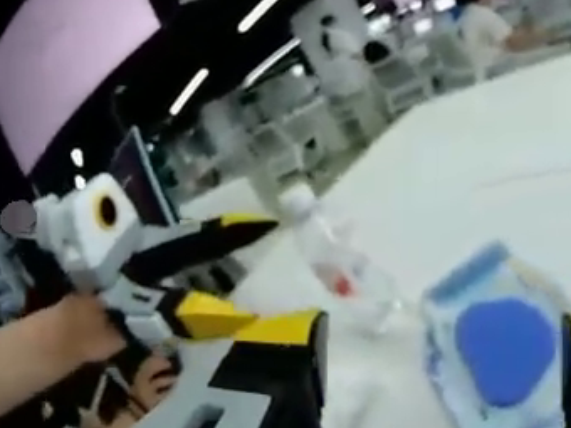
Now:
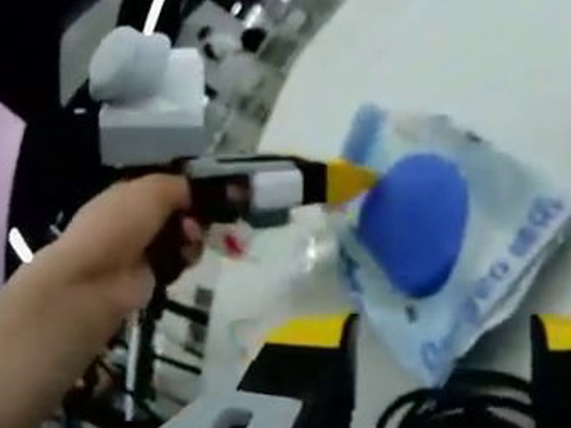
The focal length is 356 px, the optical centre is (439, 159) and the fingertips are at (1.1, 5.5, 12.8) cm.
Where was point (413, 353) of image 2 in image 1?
out of view
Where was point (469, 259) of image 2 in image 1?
[545, 393]
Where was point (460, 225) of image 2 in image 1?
[545, 364]
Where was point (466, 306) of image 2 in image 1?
[534, 424]
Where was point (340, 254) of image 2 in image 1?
[427, 339]
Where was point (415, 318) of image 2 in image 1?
[488, 417]
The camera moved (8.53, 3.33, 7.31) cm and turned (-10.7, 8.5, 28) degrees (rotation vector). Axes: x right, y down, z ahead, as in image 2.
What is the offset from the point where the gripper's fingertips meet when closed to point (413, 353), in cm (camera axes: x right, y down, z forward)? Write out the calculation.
Same point in image 1: out of view, so can't triangulate
Estimated depth: about 14.5 cm
Right of the camera: about -1.1 cm
Down from the camera: about 8.9 cm
From the fingertips = (right, down, depth) - fingertips = (-1.1, 8.9, 14.5) - (1.1, 5.5, 12.8) = (-2.2, 3.4, 1.7) cm
Would the fingertips close on that exact spot? no
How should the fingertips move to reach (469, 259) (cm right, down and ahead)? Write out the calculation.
Same point in image 1: (545, 393)
Lens distortion: too large to triangulate
Estimated depth: about 16.4 cm
Right of the camera = (x - centre x) * depth / focal length = (469 - 439) * 16.4 / 356 = 1.4 cm
Down from the camera = (y - centre y) * depth / focal length = (259 - 159) * 16.4 / 356 = 4.6 cm
From the fingertips = (right, down, depth) - fingertips = (1.4, 4.6, 16.4) - (1.1, 5.5, 12.8) = (0.3, -0.9, 3.6) cm
Would the fingertips close on that exact spot? no
